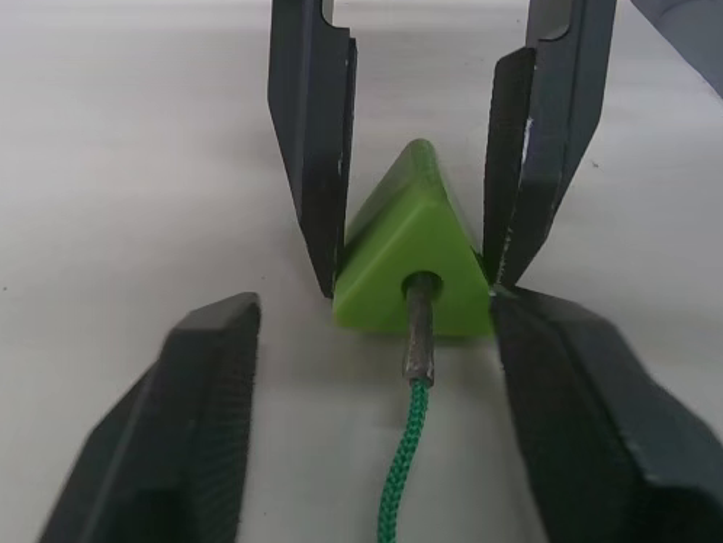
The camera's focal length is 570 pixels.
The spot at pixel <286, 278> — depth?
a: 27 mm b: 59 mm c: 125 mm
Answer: c
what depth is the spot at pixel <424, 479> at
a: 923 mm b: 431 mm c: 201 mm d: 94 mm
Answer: d
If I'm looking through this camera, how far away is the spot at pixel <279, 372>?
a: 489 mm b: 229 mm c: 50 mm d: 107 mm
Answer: d
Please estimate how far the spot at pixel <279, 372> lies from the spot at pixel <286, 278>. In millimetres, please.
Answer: 25 mm
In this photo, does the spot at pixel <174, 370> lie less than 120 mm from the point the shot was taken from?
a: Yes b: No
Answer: a
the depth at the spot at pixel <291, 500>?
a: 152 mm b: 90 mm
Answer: b
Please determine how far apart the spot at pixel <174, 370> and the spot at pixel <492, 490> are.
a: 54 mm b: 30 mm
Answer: a
